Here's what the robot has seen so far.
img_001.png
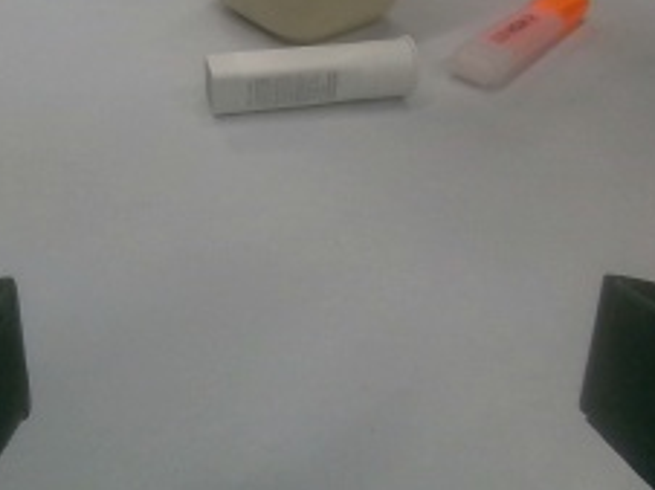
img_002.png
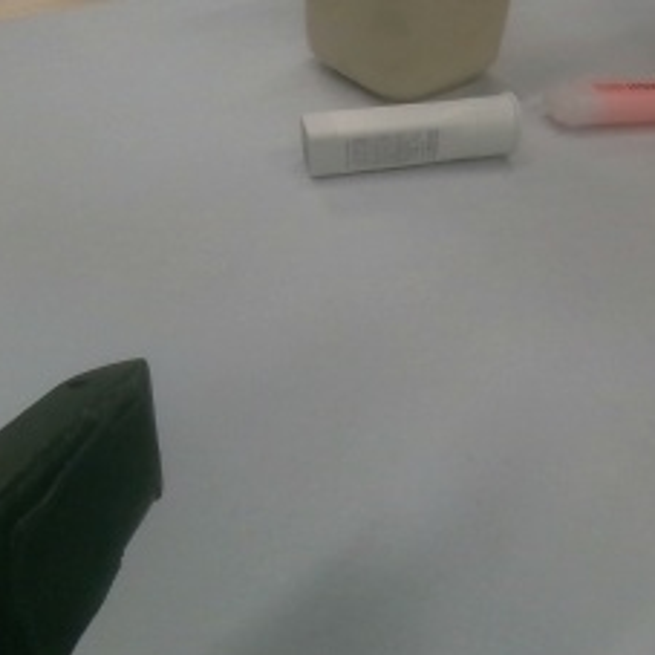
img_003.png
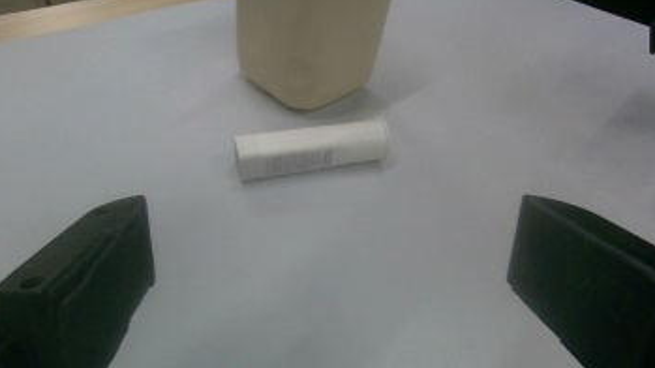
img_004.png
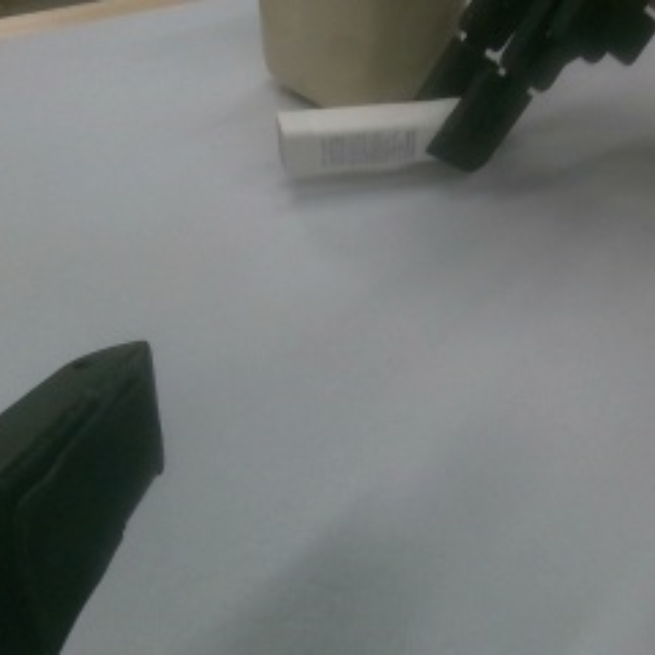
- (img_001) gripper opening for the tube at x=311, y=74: 2.3 cm.
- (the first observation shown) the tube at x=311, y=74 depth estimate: 25.7 cm.
